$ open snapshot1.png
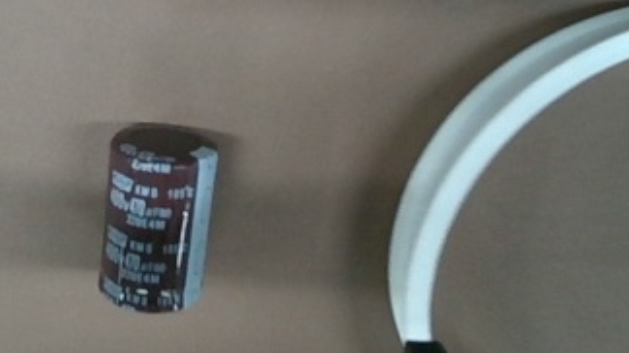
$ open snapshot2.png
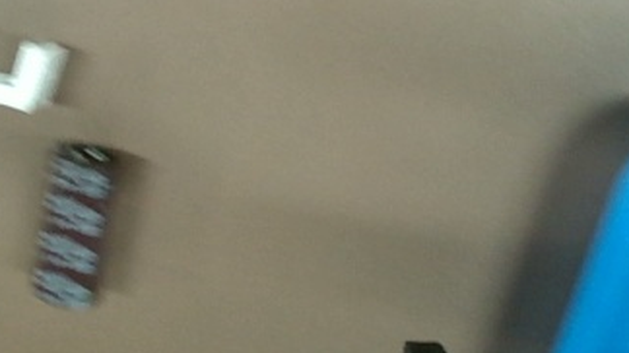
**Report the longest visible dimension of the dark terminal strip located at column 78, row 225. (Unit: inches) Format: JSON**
{"estimate_in": 2.6}

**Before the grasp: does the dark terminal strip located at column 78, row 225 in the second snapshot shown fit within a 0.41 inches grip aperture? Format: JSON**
{"estimate": false}

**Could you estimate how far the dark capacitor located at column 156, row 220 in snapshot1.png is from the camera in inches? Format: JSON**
{"estimate_in": 7.9}

